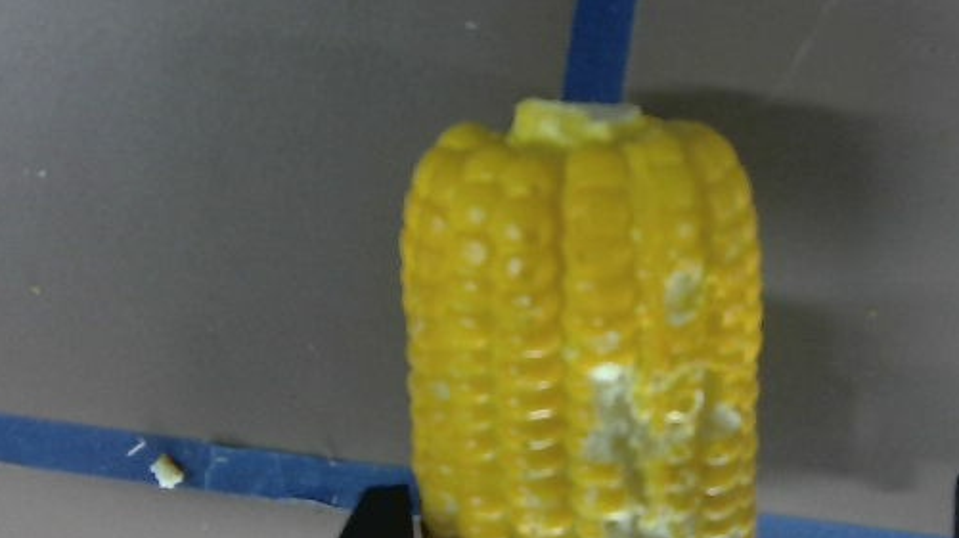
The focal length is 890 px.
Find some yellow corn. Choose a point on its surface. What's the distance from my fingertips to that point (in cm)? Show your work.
Where the fingertips would meet: at (677, 500), depth ≈ 16.0 cm
Yellow corn: at (584, 253), depth ≈ 11.0 cm
Ahead = object depth - fingertip depth = 11.0 - 16.0 = -5.0 cm
Right of the fingertips ≈ -1.5 cm
Down from the fingertips ≈ -4.9 cm
Distance = √(ahead² + right² + down²) = √((-5.0)² + (-1.5)² + (-4.9)²) = 7.2 cm
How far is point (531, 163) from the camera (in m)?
0.114
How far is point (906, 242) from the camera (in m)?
0.158
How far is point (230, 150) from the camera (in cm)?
15.1
